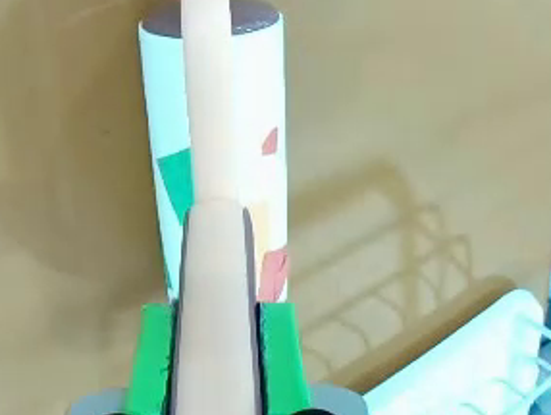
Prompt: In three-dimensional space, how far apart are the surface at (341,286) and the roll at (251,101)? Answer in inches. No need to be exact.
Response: about 6 in

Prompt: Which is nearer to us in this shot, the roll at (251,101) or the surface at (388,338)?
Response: the roll at (251,101)

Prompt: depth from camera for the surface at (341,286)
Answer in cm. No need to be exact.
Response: about 31 cm

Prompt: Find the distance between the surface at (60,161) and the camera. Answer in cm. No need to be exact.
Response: about 21 cm

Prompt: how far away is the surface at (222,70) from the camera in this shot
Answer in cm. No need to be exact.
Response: about 15 cm

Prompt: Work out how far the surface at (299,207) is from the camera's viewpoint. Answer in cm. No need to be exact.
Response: about 28 cm

